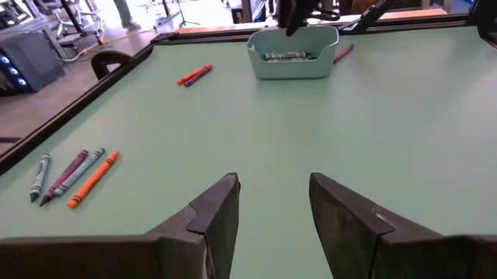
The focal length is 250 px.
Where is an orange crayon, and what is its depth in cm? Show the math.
Position in the image: (87, 187)
Endpoints: (70, 207), (117, 151)
Apparent span = √((117 − 70)² + (207 − 151)²) = 73 px
True span ≈ 8.4 cm
Depth = focal length × true span ÷ apparent span = 250 × 8.4 ÷ 73 = 28.8 cm
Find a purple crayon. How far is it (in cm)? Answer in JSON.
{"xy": [80, 158], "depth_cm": 32.4}
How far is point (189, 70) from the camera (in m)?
0.527
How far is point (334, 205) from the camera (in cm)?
8.0
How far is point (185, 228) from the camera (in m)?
0.062
